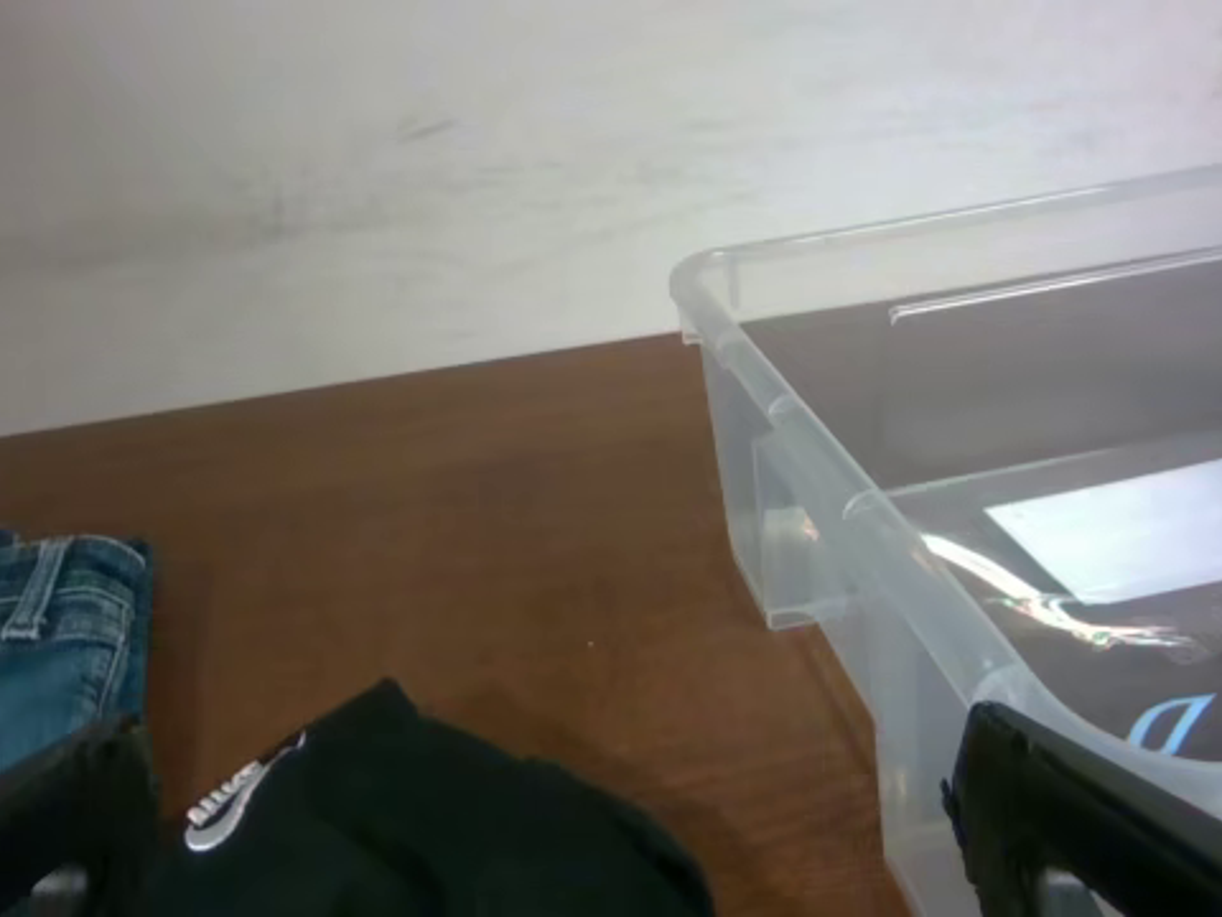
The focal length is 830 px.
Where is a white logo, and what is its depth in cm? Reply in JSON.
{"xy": [217, 813], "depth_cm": 23.3}
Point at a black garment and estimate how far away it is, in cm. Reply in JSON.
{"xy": [398, 824], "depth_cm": 23.7}
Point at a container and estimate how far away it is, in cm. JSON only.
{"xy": [1045, 385], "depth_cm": 38.2}
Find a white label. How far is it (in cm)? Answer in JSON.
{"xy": [1190, 526], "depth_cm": 35.1}
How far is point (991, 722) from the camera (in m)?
0.088
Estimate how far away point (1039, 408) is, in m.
0.388
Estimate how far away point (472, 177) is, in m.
0.571
